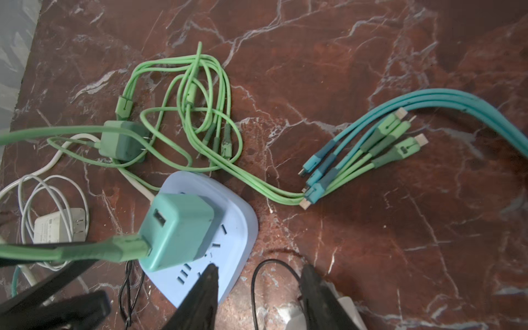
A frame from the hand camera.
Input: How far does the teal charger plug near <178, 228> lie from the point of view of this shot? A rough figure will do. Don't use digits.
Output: Four inches
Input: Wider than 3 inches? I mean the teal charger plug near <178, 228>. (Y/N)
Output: N
